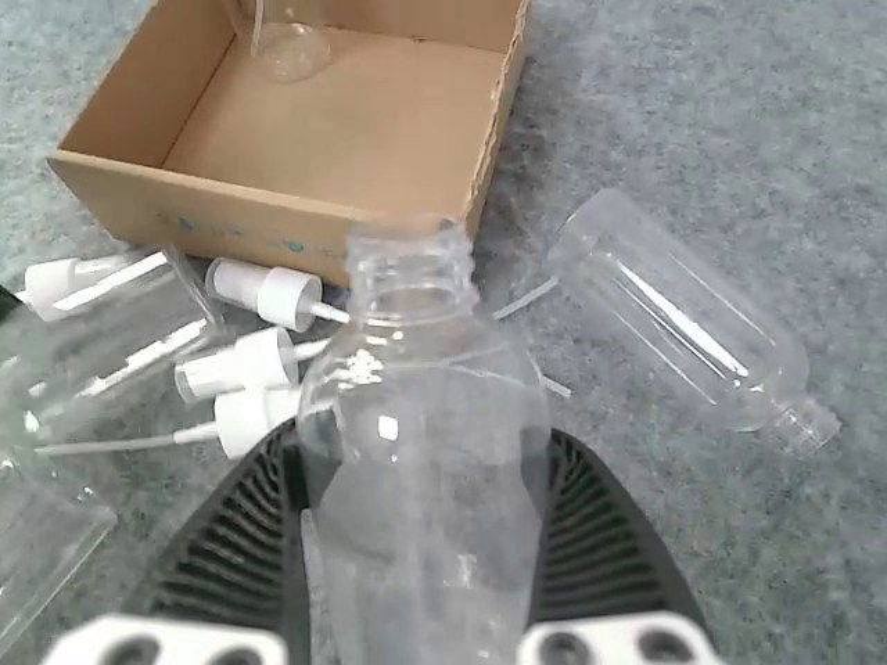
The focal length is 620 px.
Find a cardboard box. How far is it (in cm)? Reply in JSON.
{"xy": [277, 209], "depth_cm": 21.9}
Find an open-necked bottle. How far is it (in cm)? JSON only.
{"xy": [416, 359], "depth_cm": 11.1}
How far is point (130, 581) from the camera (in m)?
0.21
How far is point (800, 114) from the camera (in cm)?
31.1
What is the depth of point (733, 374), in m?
0.24
